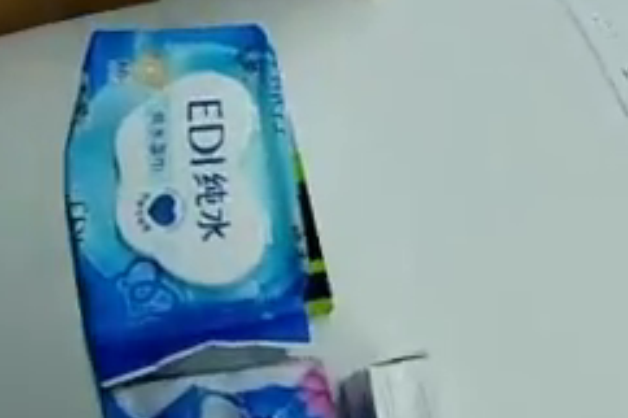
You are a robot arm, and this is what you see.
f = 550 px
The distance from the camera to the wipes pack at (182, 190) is 10.2 in.
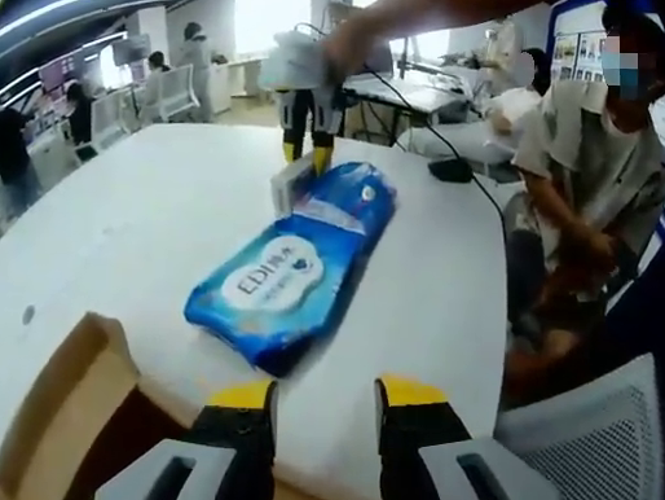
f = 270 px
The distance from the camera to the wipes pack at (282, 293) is 9.5 in.
